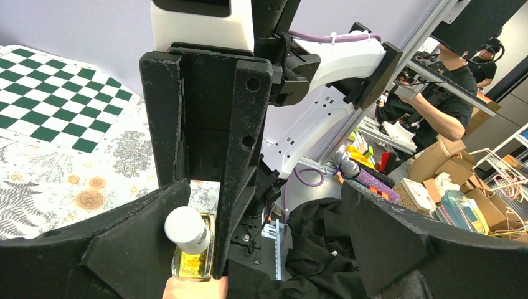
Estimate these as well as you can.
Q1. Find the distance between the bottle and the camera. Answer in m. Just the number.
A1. 0.114

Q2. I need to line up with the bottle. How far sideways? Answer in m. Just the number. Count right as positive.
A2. -0.030

